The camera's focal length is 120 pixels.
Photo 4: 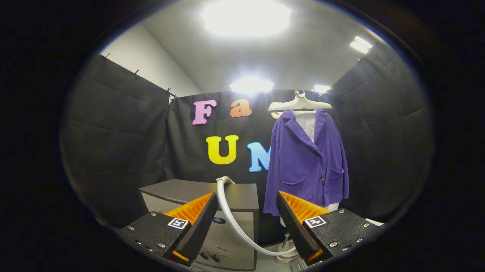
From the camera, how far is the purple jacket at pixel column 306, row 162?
About 51.5 cm
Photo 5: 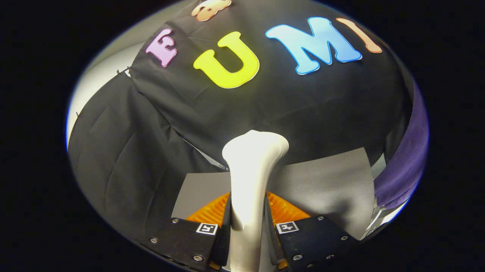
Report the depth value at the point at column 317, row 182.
About 16.9 cm
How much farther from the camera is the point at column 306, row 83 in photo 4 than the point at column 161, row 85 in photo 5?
219.6 cm
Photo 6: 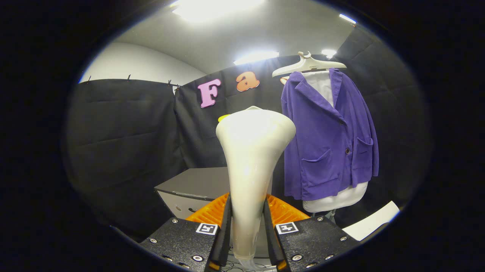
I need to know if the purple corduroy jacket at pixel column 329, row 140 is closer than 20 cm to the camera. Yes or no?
No
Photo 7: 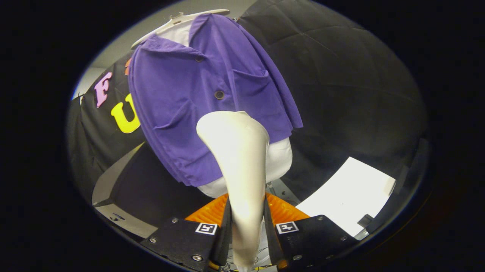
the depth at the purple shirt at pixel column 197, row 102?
About 25.7 cm
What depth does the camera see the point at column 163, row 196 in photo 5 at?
About 67.4 cm
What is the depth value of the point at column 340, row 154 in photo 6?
About 36.1 cm
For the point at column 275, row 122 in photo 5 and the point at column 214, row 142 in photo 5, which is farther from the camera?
The point at column 214, row 142 in photo 5
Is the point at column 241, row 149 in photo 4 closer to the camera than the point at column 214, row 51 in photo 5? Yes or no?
No
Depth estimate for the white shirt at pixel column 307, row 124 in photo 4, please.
About 56.9 cm
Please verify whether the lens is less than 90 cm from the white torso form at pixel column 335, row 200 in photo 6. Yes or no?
Yes
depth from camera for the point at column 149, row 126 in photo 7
About 24.6 cm
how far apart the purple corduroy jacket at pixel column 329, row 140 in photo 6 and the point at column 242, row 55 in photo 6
About 313.6 cm
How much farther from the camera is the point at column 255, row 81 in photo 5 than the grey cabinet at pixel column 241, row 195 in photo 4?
8.6 cm
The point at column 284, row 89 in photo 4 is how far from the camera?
About 130.7 cm
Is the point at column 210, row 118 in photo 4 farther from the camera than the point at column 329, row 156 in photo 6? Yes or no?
Yes
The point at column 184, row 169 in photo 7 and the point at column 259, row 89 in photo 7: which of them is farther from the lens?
The point at column 184, row 169 in photo 7
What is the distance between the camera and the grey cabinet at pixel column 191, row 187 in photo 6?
About 40.7 cm
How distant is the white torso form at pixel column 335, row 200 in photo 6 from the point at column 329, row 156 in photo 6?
About 22.2 cm
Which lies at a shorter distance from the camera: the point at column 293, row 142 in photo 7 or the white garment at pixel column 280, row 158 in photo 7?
The white garment at pixel column 280, row 158 in photo 7
